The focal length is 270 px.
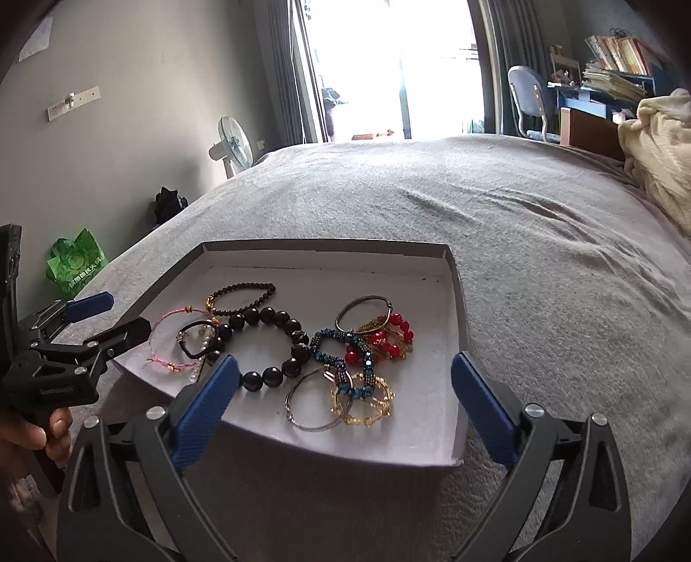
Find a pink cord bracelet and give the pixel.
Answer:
(166,342)

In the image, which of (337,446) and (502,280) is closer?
(337,446)

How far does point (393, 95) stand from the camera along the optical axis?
2148 millimetres

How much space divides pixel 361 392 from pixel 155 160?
1.75 metres

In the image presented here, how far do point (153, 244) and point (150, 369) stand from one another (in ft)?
1.13

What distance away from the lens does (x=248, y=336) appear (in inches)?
8.58

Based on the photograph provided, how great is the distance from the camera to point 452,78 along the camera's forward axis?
1733mm

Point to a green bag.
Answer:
(76, 264)

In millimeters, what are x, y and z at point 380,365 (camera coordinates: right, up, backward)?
(27, -58, -181)

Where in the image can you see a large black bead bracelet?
[277, 342]

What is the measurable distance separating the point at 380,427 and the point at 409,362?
0.177 ft

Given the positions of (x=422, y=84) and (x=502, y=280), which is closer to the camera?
(x=502, y=280)

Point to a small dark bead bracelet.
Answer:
(242, 296)

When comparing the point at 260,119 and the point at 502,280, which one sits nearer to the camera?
the point at 502,280

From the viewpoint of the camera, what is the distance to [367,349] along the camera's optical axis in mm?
181

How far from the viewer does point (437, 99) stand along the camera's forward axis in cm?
195.1

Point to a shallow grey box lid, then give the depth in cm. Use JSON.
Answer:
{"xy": [454, 277], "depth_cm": 20.1}

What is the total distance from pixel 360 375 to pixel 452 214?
27.8cm

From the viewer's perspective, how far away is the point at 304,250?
27.6cm

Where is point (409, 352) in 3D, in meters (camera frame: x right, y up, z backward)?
(0.049, -0.051, -0.186)

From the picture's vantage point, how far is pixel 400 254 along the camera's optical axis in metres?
0.25

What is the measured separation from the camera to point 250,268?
11.96 inches
